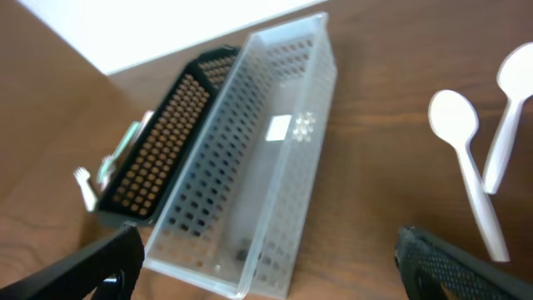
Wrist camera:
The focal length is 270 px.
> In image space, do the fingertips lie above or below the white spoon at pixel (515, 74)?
In the image, the fingertips are below the white spoon at pixel (515, 74).
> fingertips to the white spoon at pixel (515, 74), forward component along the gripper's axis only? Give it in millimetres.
That'd be 207 millimeters.
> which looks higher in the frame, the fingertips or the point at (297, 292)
The fingertips are higher in the frame.
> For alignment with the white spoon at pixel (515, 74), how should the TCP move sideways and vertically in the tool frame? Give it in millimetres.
Slide 252 millimeters right and 27 millimeters up.
